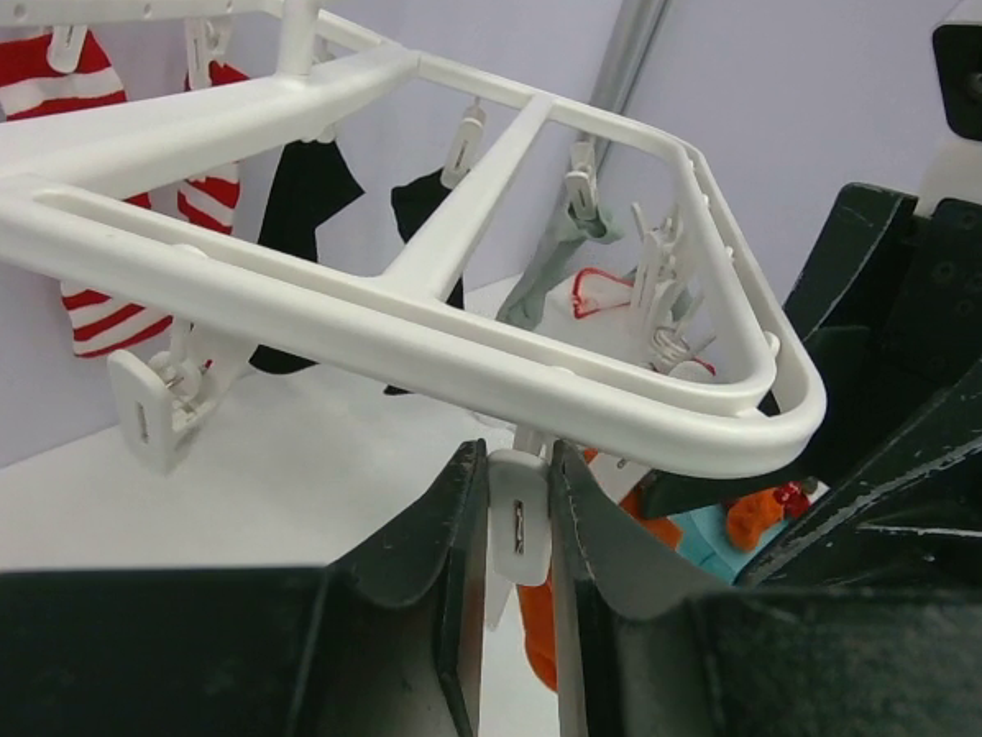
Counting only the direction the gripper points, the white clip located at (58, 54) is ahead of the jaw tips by 24 cm.
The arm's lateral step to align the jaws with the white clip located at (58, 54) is 23 cm to the left.
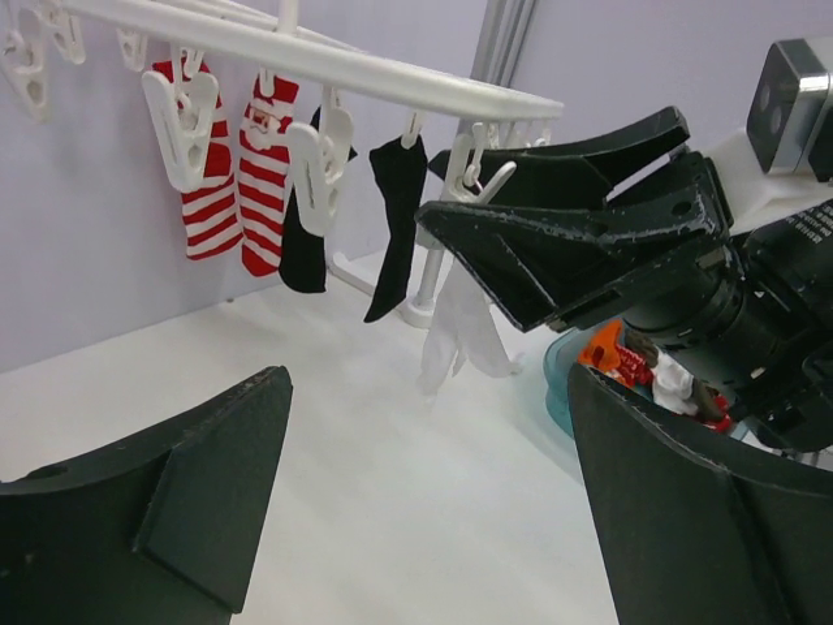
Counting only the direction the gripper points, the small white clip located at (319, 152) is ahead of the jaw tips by 11 cm.
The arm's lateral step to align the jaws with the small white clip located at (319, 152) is 5 cm to the left.
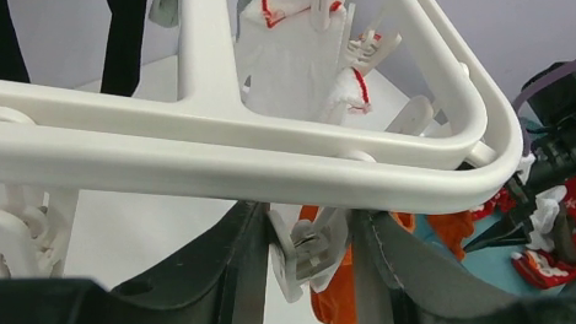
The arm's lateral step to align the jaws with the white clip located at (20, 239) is 6 cm to the left.
